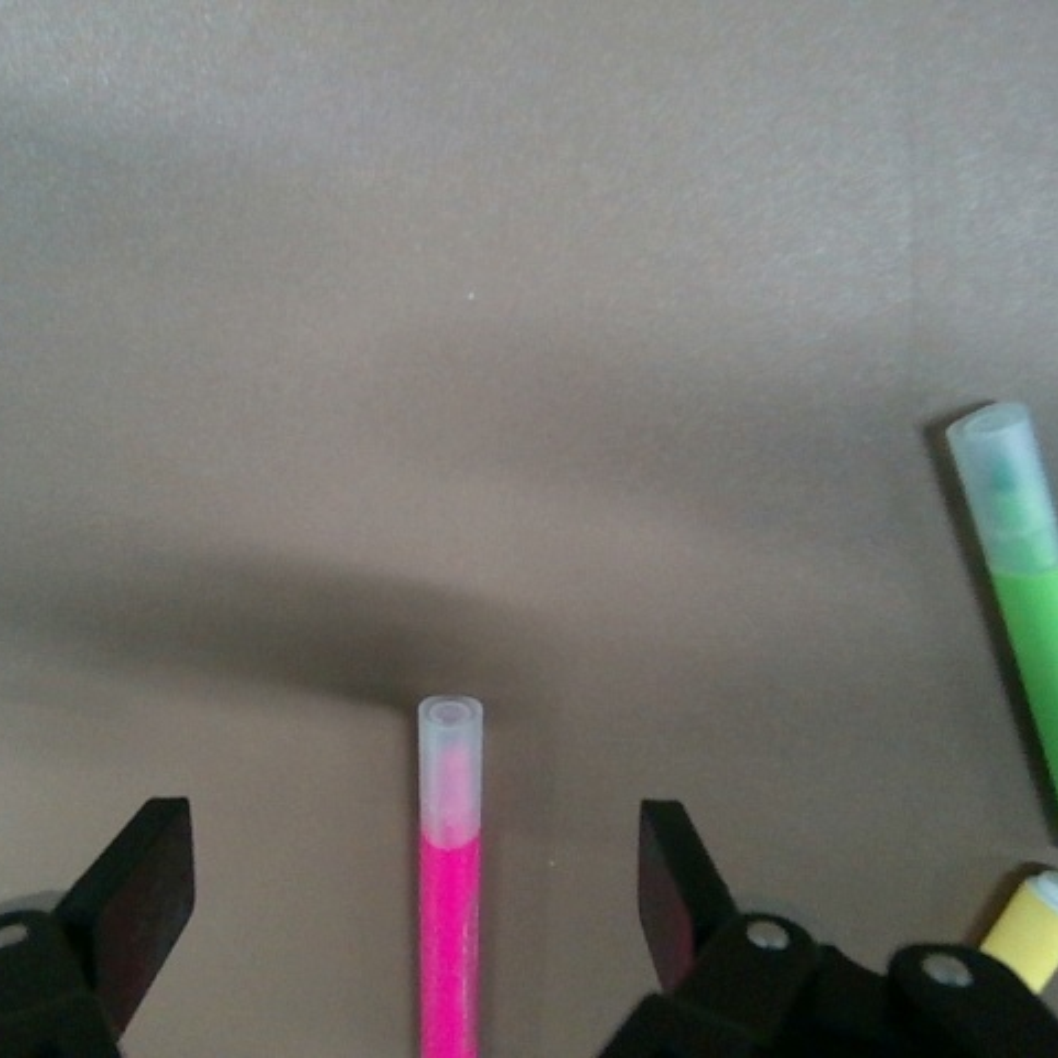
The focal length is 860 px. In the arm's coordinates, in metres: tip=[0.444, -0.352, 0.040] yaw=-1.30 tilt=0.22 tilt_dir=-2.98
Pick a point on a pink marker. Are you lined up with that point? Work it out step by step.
Pink marker: pixel (450, 880)
Going straight down, the gripper lands at: (430, 742)
Offset right in the picture ~ 0.004 m
Offset up in the picture ~ -0.041 m
Picture right, in the arm's axes = (cos(yaw), sin(yaw)) = (cos(-1.30), sin(-1.30)) = (0.267, -0.964)
Picture up, in the arm's axes = (-sin(yaw), cos(yaw)) = (0.964, 0.267)
Move = offset right * picture right + offset up * picture up = 0.004 * (0.267, -0.964) + (-0.041) * (0.964, 0.267) = (-0.038, -0.015) m
Goal = tip + move = (0.444, -0.352) + (-0.038, -0.015) = (0.406, -0.367) m
Distance to move = sqrt((-0.038)**2 + (-0.015)**2) = 0.041 m
Lined up (within 0.02 m)? 0.041 >= 0.02, so no
